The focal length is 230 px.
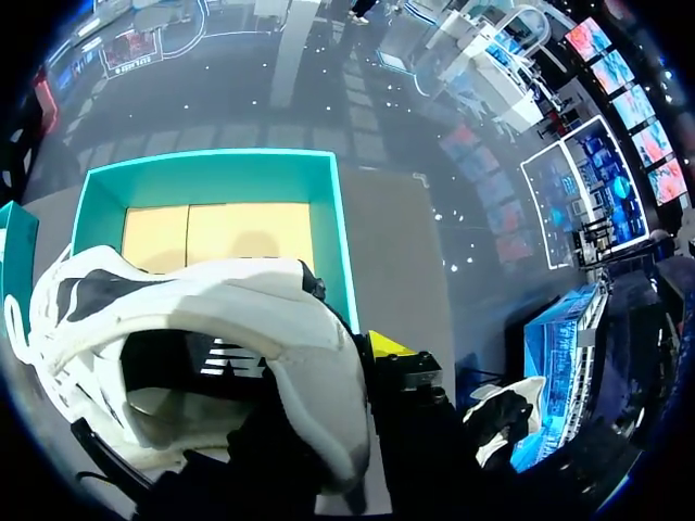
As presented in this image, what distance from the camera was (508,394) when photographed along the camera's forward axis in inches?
33.34

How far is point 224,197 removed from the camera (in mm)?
314

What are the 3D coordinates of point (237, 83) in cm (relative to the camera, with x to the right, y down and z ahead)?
(-28.2, -41.0, 40.0)

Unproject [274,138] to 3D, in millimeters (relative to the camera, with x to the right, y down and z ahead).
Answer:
(-156, -224, 404)

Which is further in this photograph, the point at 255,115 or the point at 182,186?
the point at 255,115

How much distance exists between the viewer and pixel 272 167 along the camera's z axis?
0.270 metres

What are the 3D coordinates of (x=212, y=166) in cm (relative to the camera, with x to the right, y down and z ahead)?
(-17.5, -10.5, 23.6)

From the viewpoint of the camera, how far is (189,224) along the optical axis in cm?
30.5

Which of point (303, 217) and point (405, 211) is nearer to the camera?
point (303, 217)

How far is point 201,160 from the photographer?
0.218 m

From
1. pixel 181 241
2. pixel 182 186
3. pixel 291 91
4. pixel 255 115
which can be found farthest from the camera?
pixel 291 91

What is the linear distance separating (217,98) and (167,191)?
0.289 m

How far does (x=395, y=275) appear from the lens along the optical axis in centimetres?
42.4

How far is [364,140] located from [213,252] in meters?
0.407

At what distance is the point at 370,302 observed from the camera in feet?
1.295

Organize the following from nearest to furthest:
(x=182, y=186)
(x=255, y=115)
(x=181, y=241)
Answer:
(x=182, y=186) → (x=181, y=241) → (x=255, y=115)

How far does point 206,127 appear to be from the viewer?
35.3 cm

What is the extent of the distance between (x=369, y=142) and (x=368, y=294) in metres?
0.354

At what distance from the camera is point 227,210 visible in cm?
33.4

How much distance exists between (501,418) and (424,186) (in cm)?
118.0

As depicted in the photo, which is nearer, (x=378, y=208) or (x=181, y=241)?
(x=181, y=241)

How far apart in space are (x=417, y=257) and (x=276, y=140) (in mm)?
370

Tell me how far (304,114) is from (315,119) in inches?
1.12
